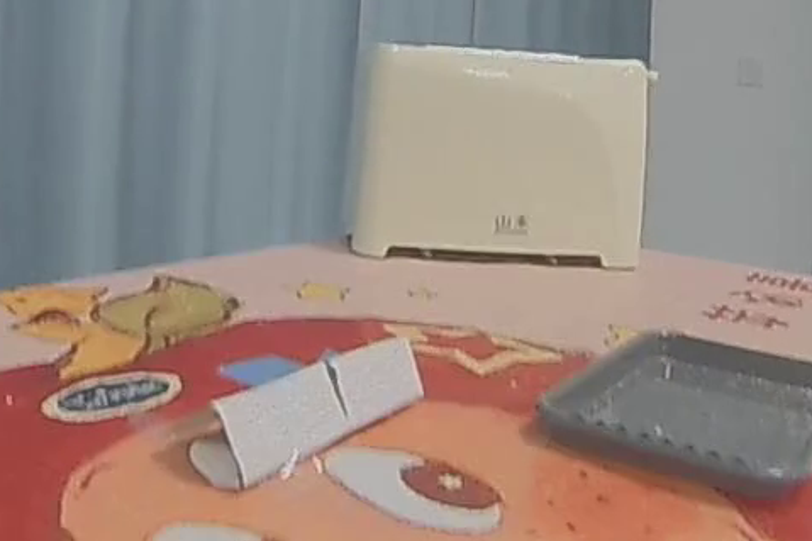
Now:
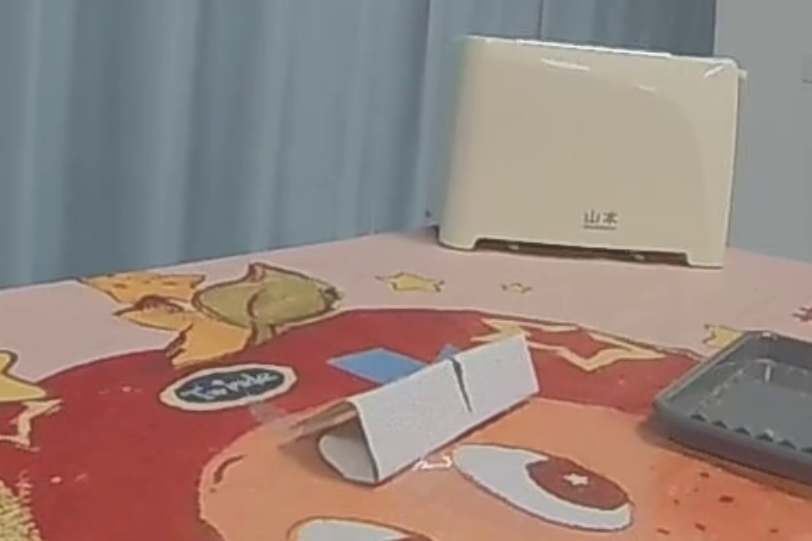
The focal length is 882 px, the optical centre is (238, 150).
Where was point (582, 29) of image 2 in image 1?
[511, 37]
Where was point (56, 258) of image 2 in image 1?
out of view
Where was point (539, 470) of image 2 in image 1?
[413, 473]
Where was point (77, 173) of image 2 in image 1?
[3, 190]
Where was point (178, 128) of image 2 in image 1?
[106, 142]
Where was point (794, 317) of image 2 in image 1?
[701, 316]
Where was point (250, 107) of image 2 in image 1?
[177, 120]
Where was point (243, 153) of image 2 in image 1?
[172, 166]
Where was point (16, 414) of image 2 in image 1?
out of view
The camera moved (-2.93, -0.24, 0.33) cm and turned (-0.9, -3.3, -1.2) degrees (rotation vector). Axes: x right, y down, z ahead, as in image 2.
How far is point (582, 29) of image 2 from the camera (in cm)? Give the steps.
Match in image 1: (511, 37)
Lens distortion: too large to triangulate
Estimated depth ≈ 194.0 cm
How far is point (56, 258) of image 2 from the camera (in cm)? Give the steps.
Match in image 1: out of view, so can't triangulate
Estimated depth ≈ 108.1 cm
